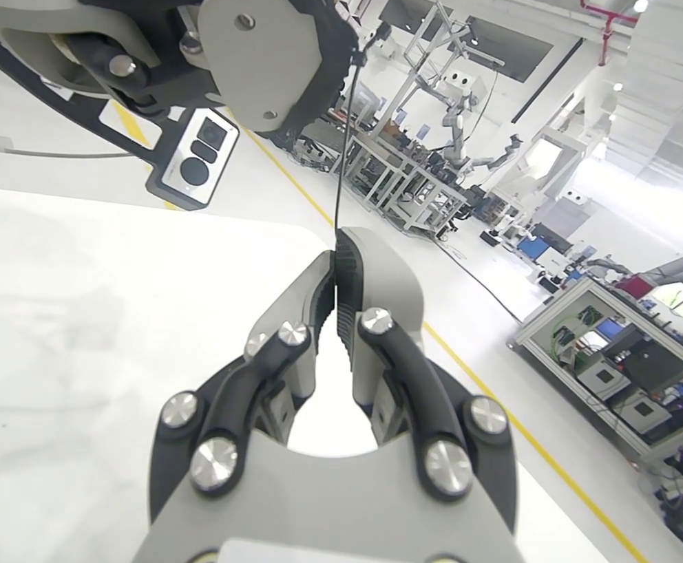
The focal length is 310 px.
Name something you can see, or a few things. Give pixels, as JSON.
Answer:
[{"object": "strand", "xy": [343, 148]}]

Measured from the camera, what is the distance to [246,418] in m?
0.067

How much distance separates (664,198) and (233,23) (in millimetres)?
7207

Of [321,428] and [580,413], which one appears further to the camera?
[580,413]

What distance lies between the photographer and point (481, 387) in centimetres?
211.7

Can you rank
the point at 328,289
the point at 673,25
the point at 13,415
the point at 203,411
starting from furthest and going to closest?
the point at 673,25 > the point at 13,415 > the point at 328,289 > the point at 203,411

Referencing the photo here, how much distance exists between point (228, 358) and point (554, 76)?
7054 mm

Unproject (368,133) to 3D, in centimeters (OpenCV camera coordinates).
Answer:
(36.2, -207.8, 407.7)

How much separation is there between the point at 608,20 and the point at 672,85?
1211 millimetres

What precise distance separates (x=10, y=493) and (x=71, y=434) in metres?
0.039

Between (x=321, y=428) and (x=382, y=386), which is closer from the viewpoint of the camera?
(x=382, y=386)

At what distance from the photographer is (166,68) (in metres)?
0.098

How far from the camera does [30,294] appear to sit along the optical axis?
264mm

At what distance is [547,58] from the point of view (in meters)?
4.989

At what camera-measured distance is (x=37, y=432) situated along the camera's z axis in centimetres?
21.1

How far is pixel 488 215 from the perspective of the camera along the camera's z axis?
246.29 inches

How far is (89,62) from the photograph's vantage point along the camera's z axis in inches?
3.63

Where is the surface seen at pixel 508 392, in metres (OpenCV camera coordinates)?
(1.167, 0.761, 2.289)
